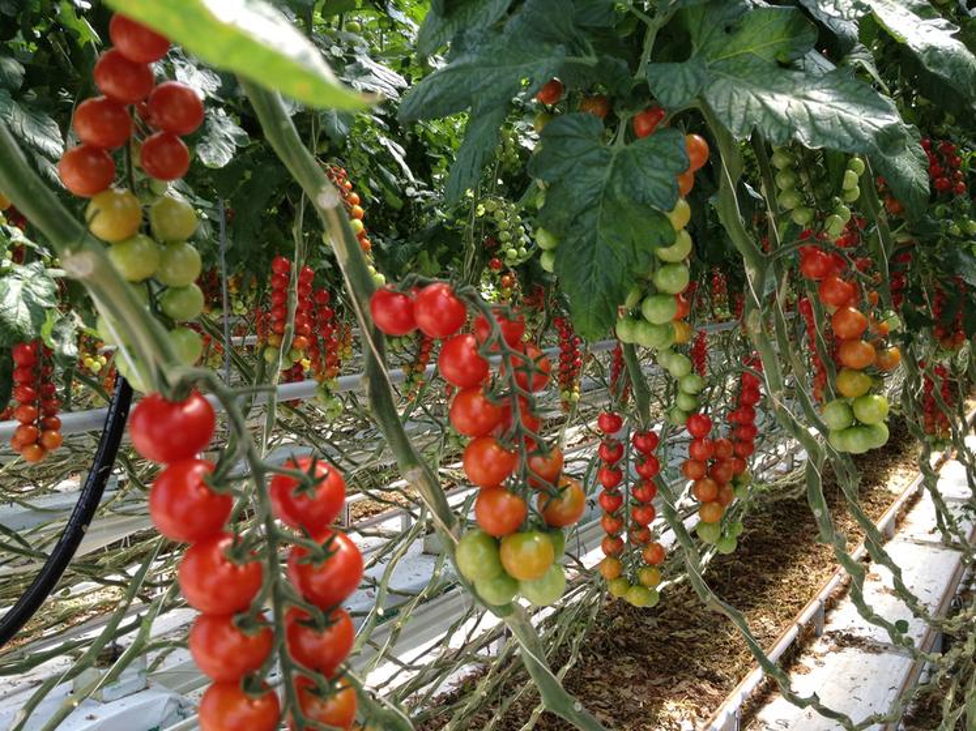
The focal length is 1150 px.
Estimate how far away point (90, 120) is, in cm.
47.4
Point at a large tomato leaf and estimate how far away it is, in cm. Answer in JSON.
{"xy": [605, 210], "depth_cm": 66.7}
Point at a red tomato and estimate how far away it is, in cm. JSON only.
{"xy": [171, 427], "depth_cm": 43.2}
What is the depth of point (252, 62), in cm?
31.2
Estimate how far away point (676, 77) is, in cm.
66.2
